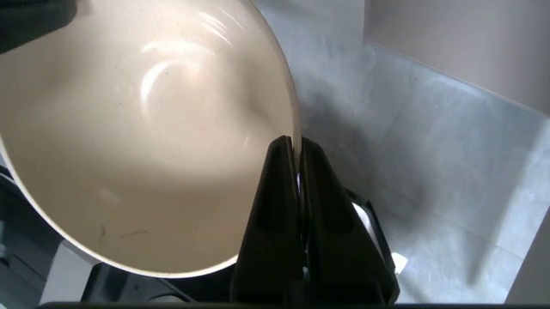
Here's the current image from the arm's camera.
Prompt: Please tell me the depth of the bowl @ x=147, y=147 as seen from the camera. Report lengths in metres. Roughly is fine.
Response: 0.19 m

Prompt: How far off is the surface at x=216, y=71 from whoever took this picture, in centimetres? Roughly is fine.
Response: 16 cm

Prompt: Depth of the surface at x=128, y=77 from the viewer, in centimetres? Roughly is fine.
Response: 18 cm

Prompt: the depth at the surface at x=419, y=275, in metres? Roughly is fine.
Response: 0.64 m

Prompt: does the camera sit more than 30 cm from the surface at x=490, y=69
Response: yes

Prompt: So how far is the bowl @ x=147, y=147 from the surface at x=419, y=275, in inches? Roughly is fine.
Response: 27 in

